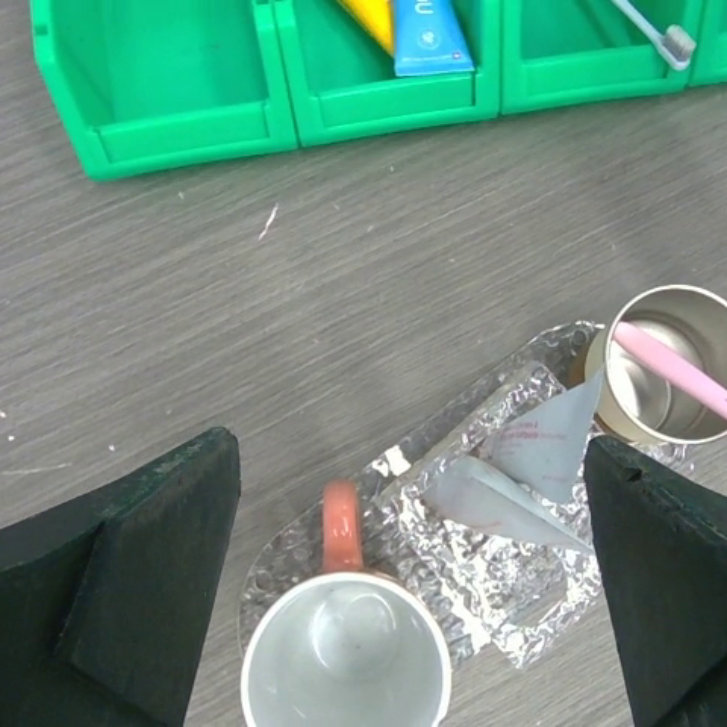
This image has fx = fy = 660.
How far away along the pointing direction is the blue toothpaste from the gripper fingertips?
0.301 meters
